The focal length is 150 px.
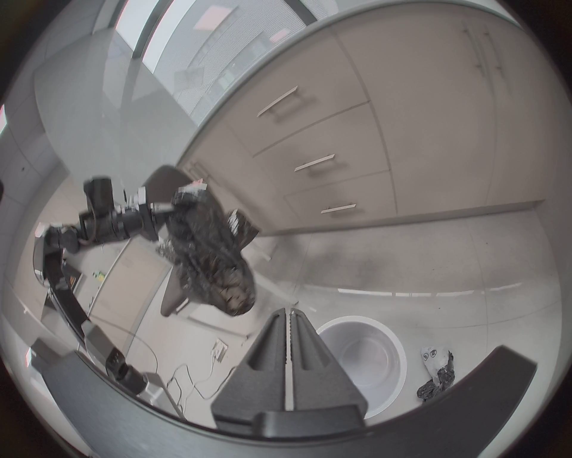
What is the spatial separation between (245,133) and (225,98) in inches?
5.51

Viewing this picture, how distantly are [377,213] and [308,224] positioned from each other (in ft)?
1.128

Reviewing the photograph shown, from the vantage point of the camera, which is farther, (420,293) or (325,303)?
(325,303)

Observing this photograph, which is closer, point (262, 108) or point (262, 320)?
point (262, 108)

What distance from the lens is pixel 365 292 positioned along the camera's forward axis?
53.9 cm

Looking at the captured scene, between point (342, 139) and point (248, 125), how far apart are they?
31.6 cm

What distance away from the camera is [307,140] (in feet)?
1.450

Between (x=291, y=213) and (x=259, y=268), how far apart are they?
450 mm

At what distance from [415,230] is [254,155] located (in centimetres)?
75.9

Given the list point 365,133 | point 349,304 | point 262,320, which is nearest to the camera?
point 365,133

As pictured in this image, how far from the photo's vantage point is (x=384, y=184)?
0.458 meters

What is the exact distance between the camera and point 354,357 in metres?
0.399

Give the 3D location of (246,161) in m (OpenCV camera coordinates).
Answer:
(-0.163, -0.279, 0.595)

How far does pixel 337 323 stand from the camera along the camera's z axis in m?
0.307

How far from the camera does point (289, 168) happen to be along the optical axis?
55.8 centimetres

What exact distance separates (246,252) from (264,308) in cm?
53.0

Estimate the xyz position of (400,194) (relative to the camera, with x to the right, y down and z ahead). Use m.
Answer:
(0.405, -0.119, 0.458)

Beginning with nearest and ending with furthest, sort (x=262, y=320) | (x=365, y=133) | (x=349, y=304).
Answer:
(x=365, y=133) → (x=349, y=304) → (x=262, y=320)

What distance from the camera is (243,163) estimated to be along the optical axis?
610mm

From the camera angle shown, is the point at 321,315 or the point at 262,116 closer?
the point at 262,116

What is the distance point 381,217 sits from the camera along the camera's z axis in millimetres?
574

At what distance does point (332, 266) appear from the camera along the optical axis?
27.72 inches

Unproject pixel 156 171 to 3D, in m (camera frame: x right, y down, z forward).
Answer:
(-0.571, -0.251, 0.533)
